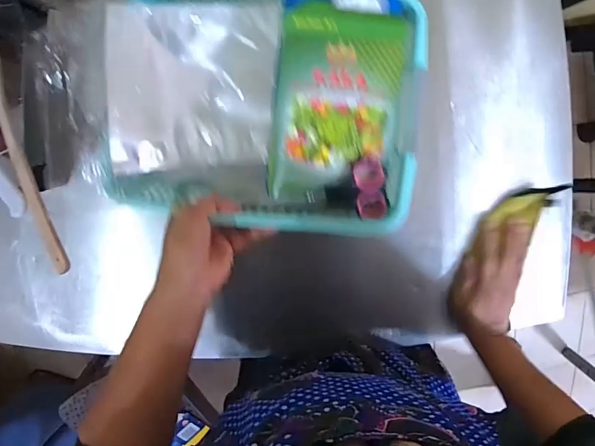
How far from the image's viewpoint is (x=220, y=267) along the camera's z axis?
40.4 centimetres

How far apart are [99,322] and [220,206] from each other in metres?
0.316

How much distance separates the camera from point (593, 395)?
4.536ft

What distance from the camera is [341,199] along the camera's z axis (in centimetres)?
42.9

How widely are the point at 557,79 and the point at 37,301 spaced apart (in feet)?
2.620

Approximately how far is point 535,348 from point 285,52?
1.523 metres

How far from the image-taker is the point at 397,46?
376 millimetres

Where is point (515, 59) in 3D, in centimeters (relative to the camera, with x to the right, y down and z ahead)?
(29.0, -21.1, 51.1)

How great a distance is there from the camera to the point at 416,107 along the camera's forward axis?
1.693 ft

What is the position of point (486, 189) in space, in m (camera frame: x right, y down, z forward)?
(0.242, -0.039, 0.535)

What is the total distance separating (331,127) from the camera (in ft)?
1.327

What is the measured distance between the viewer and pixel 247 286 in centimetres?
103.9

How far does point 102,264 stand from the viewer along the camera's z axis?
0.566 meters

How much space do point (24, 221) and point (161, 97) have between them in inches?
12.13

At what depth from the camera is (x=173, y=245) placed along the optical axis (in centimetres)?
38.5

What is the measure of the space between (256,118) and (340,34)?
5.00 inches

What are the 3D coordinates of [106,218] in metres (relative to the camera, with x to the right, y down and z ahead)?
(-0.256, 0.000, 0.559)
